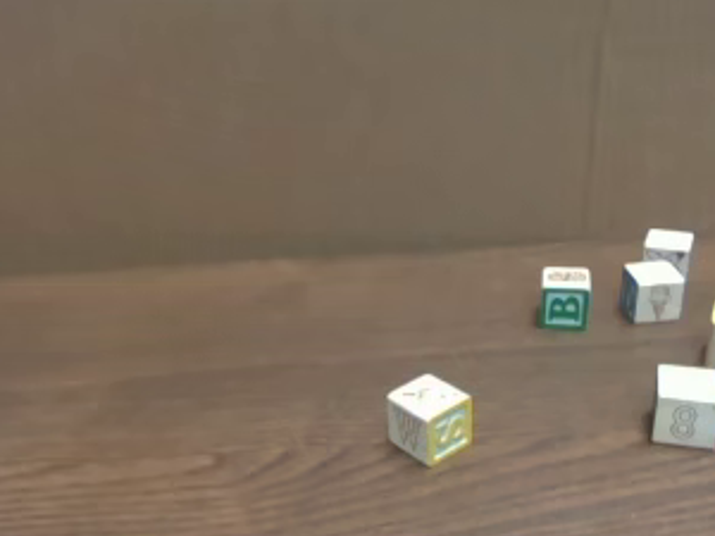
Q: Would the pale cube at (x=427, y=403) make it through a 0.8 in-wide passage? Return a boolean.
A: false
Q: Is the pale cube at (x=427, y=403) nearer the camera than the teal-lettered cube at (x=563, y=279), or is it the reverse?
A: pale cube
